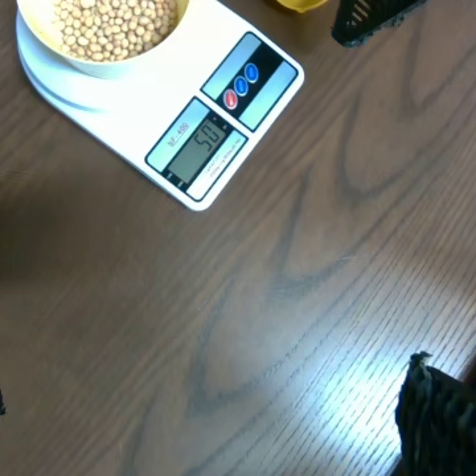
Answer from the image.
Prompt: For alignment with the scale at (181, 114), what lateral step should the arm take? Answer in a sentence.
Response: The left/right displacement of the scale at (181, 114) relative to the tool tip is 1.7 centimetres to the left.

Prompt: In the gripper's own frame, where vertically is the scale at (181, 114) compared with the gripper's line of pointing? Answer in a sentence.
Response: The up/down move of the end effector in its own frame that lines it up with the scale at (181, 114) is 1.0 centimetres up.

Prompt: How far does the scale at (181, 114) lie from the point of view of this shot? Answer in a sentence.
Response: The distance from the camera to the scale at (181, 114) is 34.2 centimetres.

